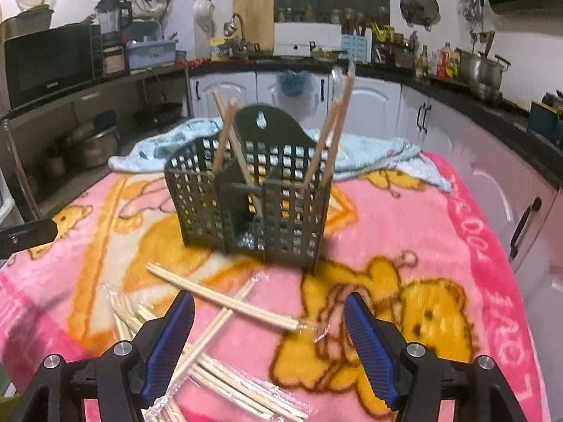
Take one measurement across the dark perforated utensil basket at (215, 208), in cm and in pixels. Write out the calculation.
Actual size ~ 17.2 cm
Edges: (234, 252), (262, 105)
Apparent size = sqrt((262 - 234)**2 + (252 - 105)**2) = 150 px
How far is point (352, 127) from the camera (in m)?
1.37
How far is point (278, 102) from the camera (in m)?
1.38
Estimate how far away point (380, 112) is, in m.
1.27
